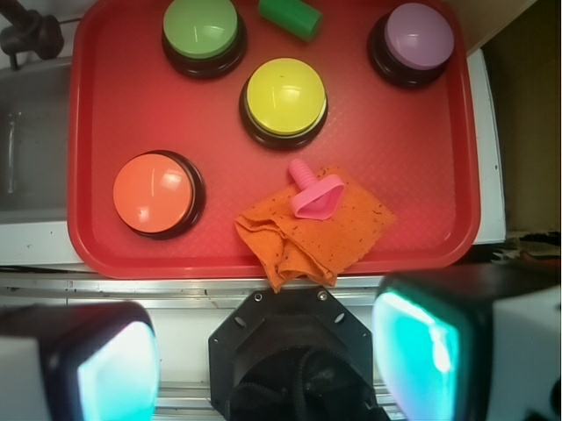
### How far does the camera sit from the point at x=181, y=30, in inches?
10.4 in

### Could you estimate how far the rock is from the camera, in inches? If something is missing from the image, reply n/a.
n/a

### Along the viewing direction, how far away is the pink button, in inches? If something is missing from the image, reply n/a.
10.7 in

